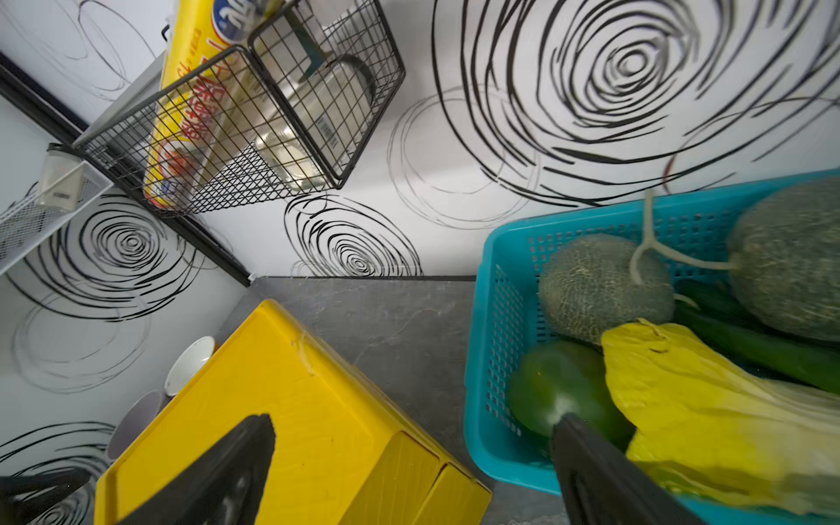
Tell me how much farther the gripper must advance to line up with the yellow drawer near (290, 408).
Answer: 0.074 m
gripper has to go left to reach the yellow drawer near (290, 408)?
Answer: yes
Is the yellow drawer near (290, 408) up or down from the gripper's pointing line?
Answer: down
